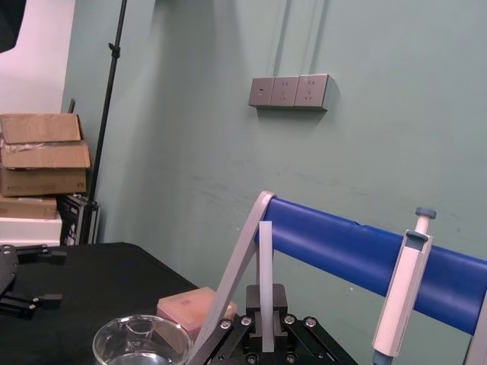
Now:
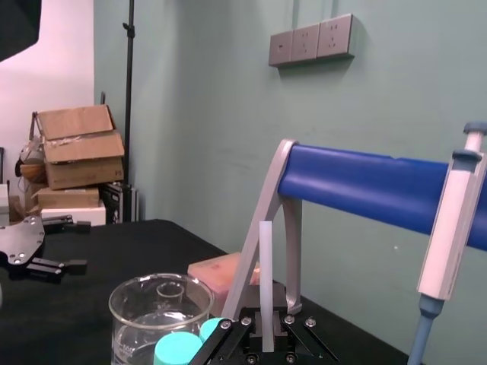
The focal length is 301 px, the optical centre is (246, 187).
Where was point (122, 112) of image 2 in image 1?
[91, 123]
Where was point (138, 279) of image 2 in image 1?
[119, 320]
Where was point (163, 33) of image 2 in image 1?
[146, 54]
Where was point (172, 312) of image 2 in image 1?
[148, 353]
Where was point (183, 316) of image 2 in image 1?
[162, 359]
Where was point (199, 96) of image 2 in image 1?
[176, 122]
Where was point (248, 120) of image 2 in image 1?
[223, 152]
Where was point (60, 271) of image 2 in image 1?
[34, 306]
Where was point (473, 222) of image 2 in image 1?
[419, 291]
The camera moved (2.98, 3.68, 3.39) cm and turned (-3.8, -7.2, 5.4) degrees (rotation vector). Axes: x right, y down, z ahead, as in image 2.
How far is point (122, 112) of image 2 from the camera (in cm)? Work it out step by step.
In image 1: (91, 123)
Lens distortion: small
Corrected for the turn = (91, 123) rotated by (3.8, 7.2, -5.4) degrees = (128, 119)
Shift in y = 119 − 112 = 7 px, too small to triangulate
Estimated depth ≈ 197.9 cm
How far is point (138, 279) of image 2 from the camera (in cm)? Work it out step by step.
In image 1: (119, 320)
Lens distortion: small
Corrected for the turn = (119, 320) rotated by (3.8, 7.2, -5.4) degrees = (175, 301)
Shift in x = 175 − 138 = 37 px
Pixels from centre = 175 − 246 = -71 px
Depth = (focal length × move right − pixels from centre × move ahead) ÷ shift = (301 × 2.98 − (-71) × 3.39) ÷ 37 = (896.98 − (-240.69)) ÷ 37 = 1137.67 ÷ 37 = 30.7 cm
